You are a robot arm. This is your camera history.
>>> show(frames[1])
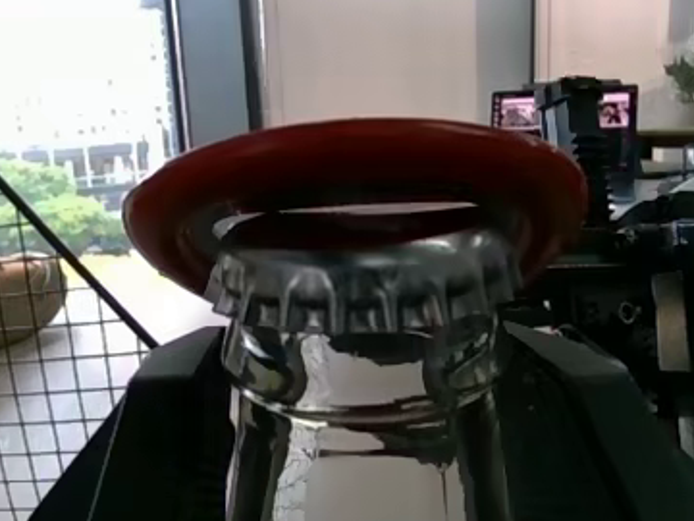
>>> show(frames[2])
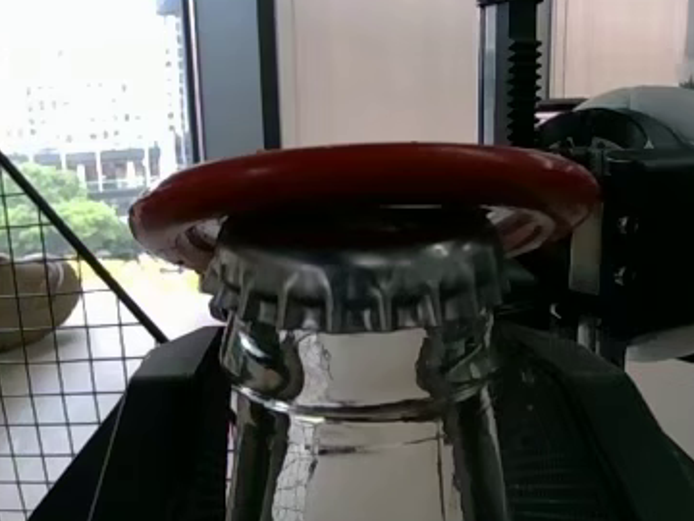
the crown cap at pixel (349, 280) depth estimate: 7 centimetres
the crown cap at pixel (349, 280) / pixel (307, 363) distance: 1 centimetre
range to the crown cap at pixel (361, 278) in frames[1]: 7 centimetres
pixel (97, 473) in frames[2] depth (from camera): 7 centimetres
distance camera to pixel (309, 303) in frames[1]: 7 centimetres
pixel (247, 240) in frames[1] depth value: 7 centimetres
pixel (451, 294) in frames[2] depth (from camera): 7 centimetres
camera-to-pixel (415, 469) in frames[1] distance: 8 centimetres
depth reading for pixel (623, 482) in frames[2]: 7 centimetres
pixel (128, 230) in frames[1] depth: 8 centimetres
